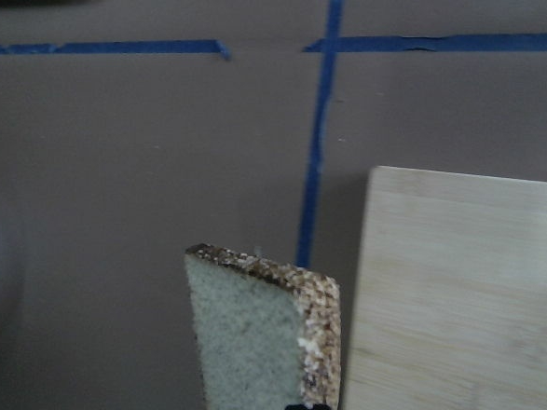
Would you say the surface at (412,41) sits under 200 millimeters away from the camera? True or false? False
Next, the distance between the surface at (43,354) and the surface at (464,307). 358 millimeters
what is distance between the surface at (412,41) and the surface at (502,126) 76 millimeters
